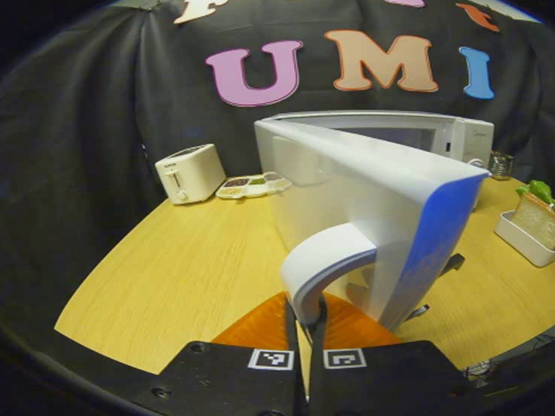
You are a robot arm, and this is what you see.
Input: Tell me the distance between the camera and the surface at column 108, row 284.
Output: 34.3cm
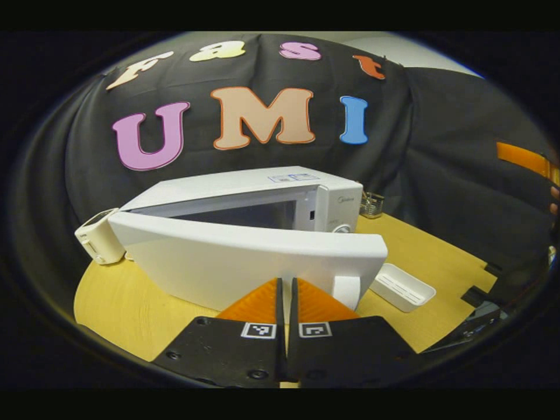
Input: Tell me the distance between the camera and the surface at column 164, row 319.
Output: 24.9cm
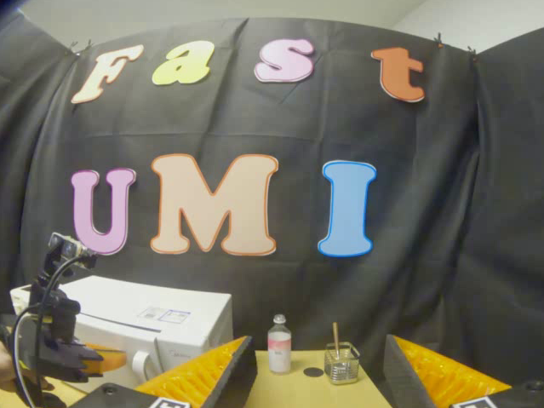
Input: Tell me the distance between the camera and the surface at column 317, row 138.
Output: 83.2cm
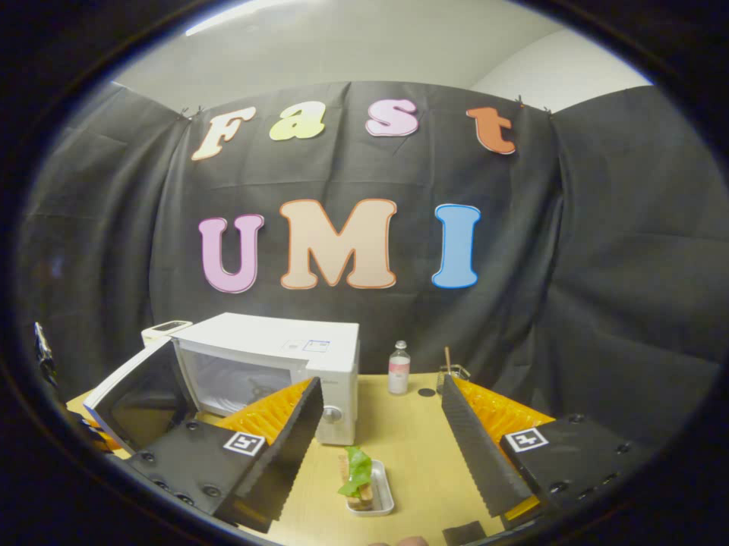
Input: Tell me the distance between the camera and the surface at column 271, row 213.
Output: 78.7cm
